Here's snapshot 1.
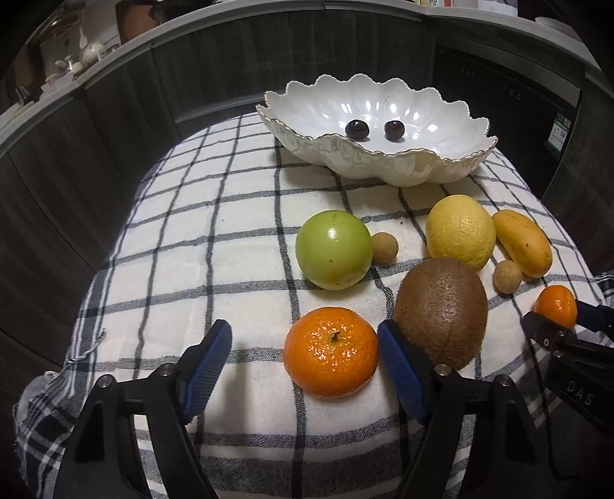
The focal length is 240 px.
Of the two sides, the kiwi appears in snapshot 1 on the right.
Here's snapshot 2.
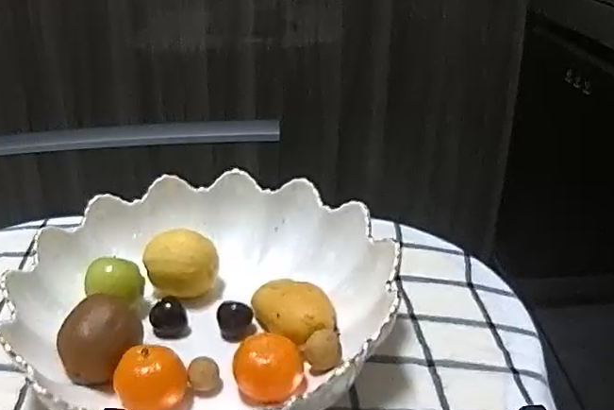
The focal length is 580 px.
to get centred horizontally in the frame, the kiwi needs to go right.
